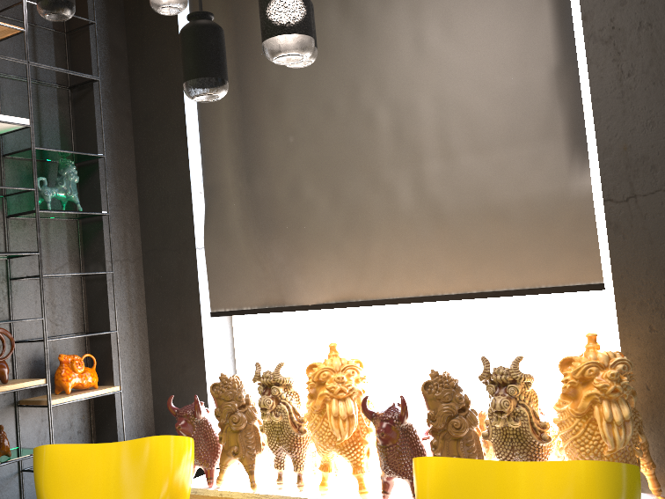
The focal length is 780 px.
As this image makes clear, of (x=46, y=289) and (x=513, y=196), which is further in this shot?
(x=46, y=289)

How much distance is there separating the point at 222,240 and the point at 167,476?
1649 mm

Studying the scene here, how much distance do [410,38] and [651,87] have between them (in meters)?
1.22

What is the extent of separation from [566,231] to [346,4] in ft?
5.31

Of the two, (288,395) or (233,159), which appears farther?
(233,159)

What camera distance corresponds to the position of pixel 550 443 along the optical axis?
2927 millimetres

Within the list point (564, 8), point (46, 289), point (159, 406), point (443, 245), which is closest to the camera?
point (564, 8)

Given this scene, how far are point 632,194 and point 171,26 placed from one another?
286 centimetres

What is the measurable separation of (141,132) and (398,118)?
175cm

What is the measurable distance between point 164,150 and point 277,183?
89cm

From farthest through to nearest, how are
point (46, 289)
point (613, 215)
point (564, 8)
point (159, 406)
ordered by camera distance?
point (159, 406)
point (46, 289)
point (564, 8)
point (613, 215)

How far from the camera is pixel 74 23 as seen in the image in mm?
4615

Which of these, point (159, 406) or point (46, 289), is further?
point (159, 406)

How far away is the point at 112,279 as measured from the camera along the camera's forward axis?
4516 mm

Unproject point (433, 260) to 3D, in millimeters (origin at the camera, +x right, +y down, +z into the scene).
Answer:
(481, 54, 3746)

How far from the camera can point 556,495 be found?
2.19 meters

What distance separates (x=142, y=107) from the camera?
4.73m

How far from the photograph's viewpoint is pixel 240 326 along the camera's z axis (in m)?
4.72

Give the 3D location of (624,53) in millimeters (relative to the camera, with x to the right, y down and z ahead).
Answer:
(1149, -772, 3078)

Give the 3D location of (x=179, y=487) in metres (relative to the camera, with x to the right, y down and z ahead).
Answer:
(-0.61, 0.94, 3.08)

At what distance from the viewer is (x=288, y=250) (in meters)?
4.14

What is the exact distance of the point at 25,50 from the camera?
13.2 ft

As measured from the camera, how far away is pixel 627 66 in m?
3.07
